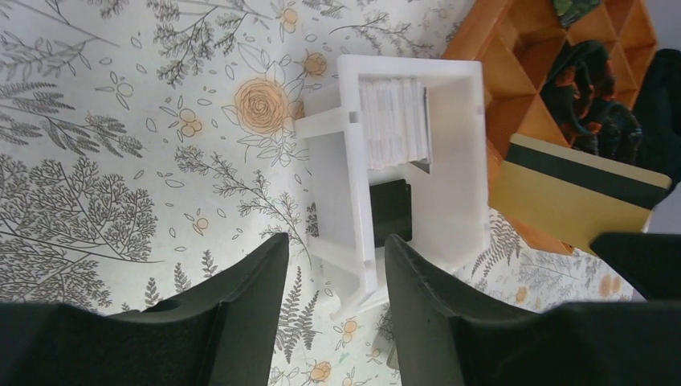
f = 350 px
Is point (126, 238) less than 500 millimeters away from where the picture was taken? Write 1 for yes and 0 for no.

1

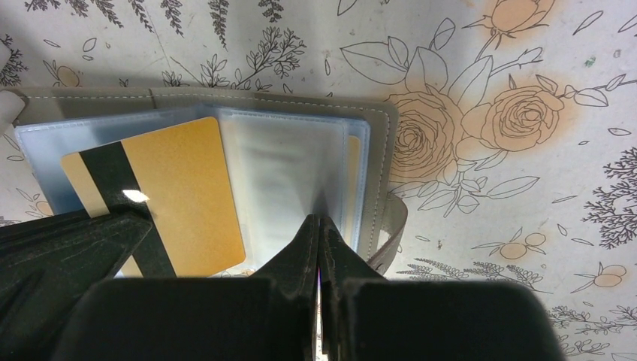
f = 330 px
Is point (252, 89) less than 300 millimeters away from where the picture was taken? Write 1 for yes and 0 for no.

1

